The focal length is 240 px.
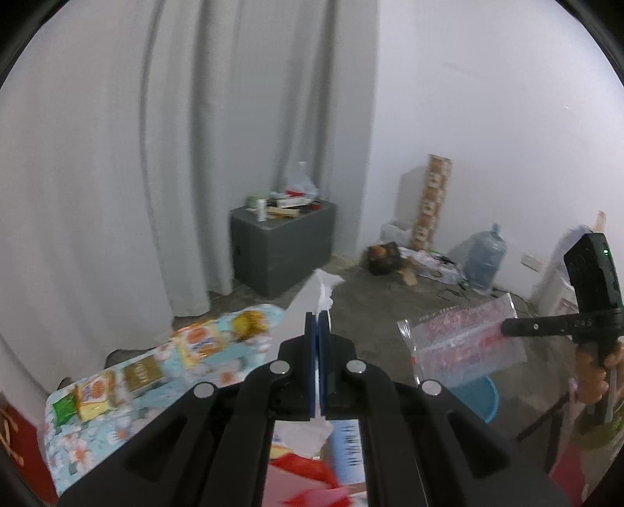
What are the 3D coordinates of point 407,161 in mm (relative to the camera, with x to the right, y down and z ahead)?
(738, -785, 1644)

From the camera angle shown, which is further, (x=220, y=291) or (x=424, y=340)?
(x=220, y=291)

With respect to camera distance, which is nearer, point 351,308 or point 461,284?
point 351,308

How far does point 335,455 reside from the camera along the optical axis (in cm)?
21.5

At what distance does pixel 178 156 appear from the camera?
753 mm

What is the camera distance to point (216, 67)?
0.65m

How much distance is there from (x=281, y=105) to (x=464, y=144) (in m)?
1.25

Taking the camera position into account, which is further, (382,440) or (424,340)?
(424,340)

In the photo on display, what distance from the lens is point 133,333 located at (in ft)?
2.74

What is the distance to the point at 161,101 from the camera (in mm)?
614

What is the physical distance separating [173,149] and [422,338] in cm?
96.8

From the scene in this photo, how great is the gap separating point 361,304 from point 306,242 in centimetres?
44.5

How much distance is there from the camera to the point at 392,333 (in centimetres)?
108.1

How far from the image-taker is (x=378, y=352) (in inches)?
38.47

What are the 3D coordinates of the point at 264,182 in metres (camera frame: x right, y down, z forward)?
(-0.272, -0.455, 1.295)

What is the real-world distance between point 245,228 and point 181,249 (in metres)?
0.33

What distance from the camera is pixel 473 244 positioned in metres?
1.44
